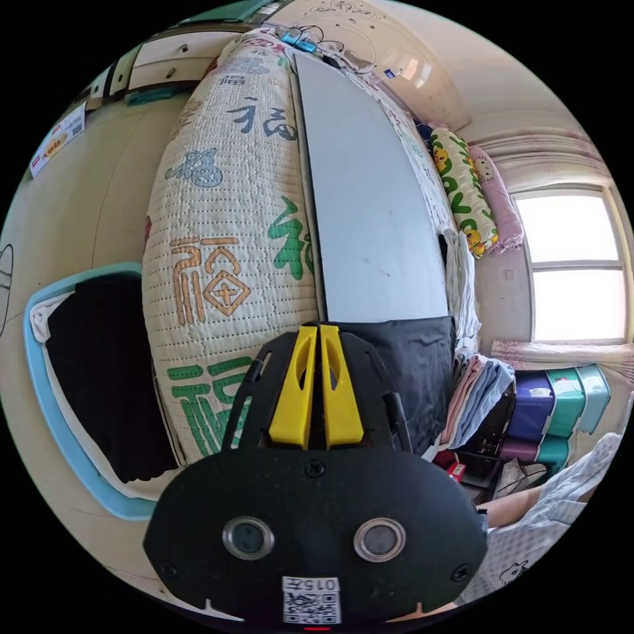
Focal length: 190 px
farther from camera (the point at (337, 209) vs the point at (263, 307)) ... point at (337, 209)
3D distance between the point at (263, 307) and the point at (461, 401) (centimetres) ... 69.9
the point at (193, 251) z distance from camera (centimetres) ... 14.0
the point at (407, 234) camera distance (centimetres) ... 33.7
